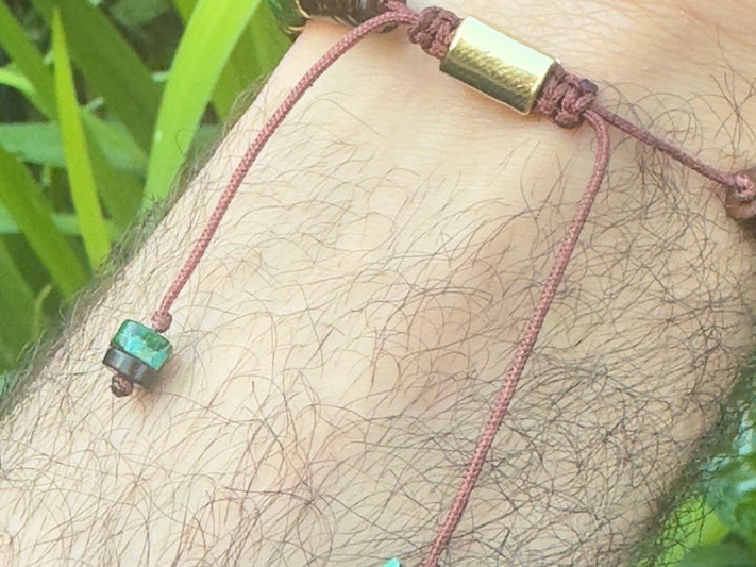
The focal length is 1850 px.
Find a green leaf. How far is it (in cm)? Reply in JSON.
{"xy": [231, 11], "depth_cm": 26.3}
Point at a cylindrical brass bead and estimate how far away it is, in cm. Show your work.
Location: (497, 65)
Endpoints: (452, 39), (541, 89)
Size in pixels = √((541 - 452)² + (89 - 39)²) = 102 px
Actual size ≈ 1.1 cm
Distance from the camera = focal length · actual size / size in pixels = 1850 · 1.1 / 102 = 20.0 cm
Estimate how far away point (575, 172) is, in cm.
20.3
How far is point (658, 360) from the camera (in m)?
0.202
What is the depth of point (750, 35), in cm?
20.9
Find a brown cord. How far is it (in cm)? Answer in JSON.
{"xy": [557, 109], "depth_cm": 20.0}
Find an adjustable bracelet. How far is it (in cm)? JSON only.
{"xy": [528, 96], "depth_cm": 20.0}
